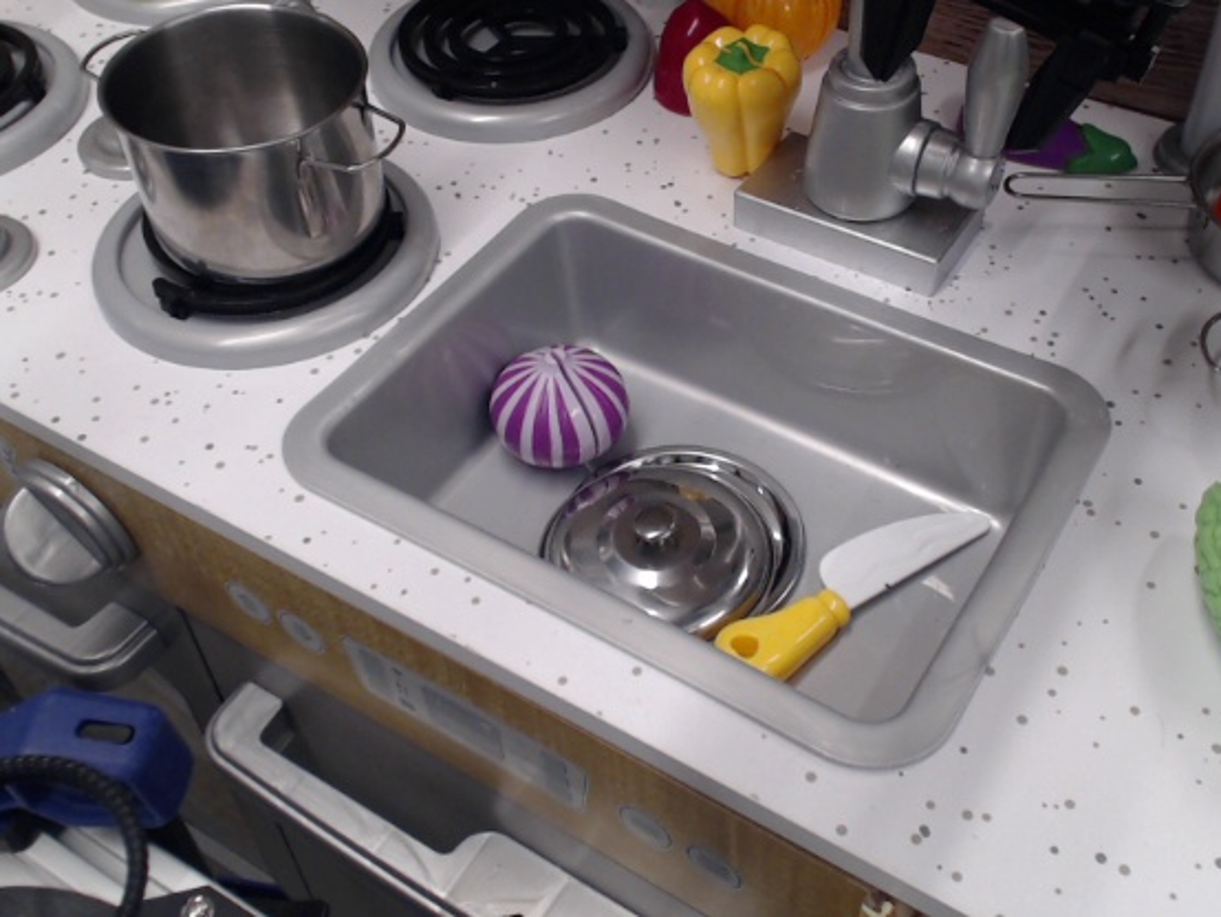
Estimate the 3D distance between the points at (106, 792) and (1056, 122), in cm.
32.6
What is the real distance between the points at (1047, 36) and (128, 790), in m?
0.330
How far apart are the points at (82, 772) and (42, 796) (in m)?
0.009
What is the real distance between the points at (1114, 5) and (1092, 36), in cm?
1.4
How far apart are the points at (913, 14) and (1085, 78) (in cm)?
7.0
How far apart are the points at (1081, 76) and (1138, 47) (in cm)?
1.9
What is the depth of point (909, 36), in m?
0.462
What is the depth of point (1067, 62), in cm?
40.9
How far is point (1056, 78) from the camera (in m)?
0.414
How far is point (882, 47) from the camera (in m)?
0.447
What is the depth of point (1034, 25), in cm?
41.9
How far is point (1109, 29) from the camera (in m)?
0.404
